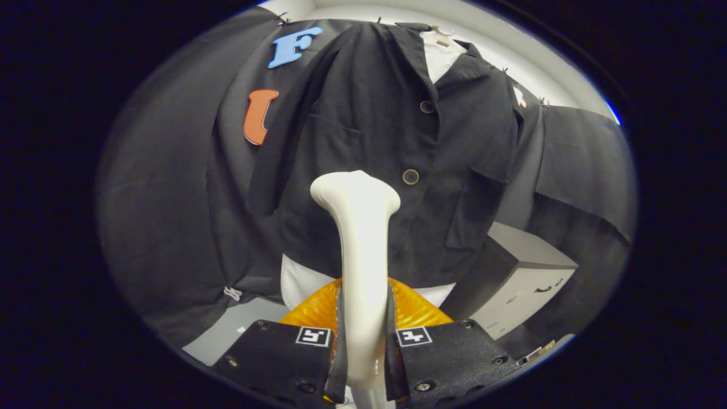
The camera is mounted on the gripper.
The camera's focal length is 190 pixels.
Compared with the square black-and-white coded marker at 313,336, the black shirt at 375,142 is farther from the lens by 169 mm.
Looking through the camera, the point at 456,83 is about 207 mm away.
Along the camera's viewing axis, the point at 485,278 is 294 mm out.
